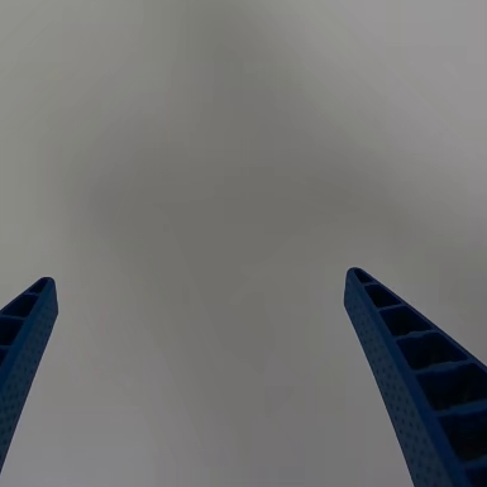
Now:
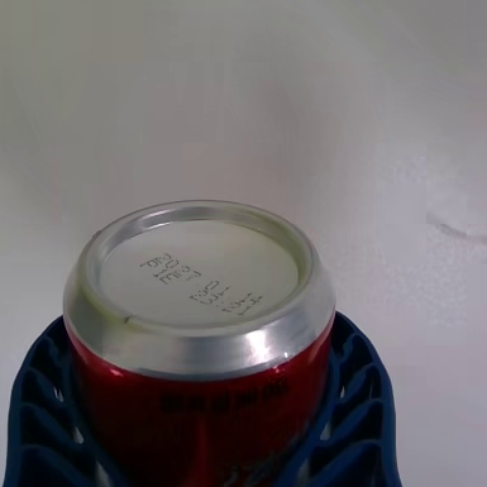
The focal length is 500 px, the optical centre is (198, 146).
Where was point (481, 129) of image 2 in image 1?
out of view
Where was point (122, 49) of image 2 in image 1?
out of view
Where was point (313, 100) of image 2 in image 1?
out of view
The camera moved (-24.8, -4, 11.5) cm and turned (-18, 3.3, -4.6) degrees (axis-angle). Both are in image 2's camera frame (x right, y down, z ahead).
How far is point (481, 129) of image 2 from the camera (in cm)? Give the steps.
In image 1: out of view, so can't triangulate
Estimated depth: about 15.1 cm
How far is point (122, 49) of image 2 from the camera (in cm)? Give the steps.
In image 1: out of view, so can't triangulate
Estimated depth: about 16.5 cm
